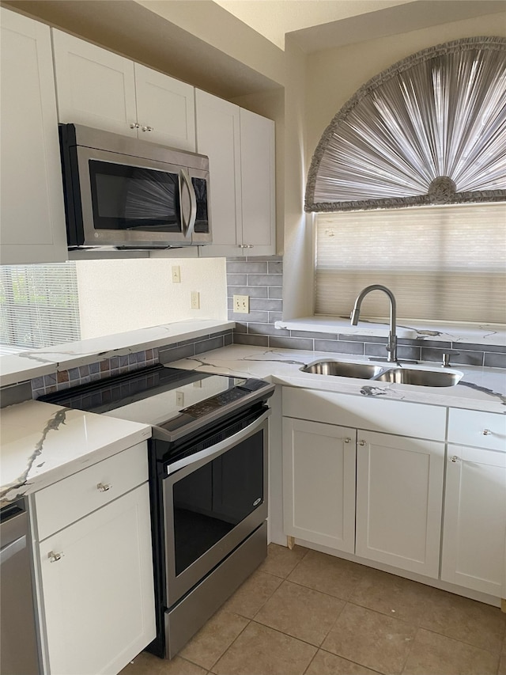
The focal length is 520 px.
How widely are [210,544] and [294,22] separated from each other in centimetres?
247

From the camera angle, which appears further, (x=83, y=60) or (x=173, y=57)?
(x=173, y=57)

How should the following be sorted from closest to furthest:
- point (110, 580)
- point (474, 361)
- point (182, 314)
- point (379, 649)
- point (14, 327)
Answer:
point (110, 580) → point (379, 649) → point (474, 361) → point (182, 314) → point (14, 327)

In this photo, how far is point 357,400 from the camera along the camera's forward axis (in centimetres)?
220

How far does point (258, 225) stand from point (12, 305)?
2.28 m

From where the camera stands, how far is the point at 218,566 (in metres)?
2.07

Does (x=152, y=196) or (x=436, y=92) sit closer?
(x=152, y=196)

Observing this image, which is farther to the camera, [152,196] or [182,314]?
[182,314]

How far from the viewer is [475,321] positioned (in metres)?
2.70

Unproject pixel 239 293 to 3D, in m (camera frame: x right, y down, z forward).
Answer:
(-0.08, -0.25, 2.99)

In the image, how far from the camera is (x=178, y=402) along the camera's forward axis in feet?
6.57

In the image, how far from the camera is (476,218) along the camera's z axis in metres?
2.62

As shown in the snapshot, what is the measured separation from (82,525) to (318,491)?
3.88 feet

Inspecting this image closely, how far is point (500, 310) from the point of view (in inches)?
104

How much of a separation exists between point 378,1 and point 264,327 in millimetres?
1672

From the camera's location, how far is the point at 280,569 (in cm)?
239

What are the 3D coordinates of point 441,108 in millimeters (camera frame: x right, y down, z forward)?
(921, -1116, 2535)

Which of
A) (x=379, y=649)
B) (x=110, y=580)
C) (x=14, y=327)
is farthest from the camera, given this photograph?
(x=14, y=327)

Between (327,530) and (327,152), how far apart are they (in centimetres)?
198

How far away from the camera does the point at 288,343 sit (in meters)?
2.92

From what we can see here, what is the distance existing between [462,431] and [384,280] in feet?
3.66

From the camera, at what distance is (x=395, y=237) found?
283 cm

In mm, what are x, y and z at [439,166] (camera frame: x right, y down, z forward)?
(926, -849, 2582)
